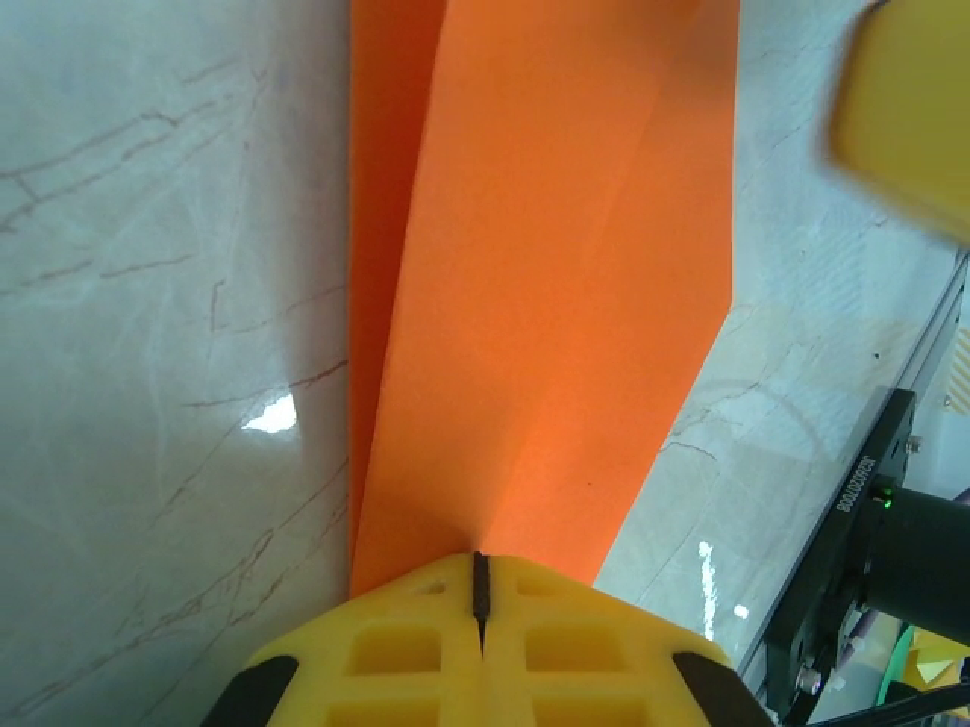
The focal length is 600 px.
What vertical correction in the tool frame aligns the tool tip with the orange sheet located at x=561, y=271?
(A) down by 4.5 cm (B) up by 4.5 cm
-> (B) up by 4.5 cm
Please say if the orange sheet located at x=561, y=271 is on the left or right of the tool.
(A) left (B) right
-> (B) right
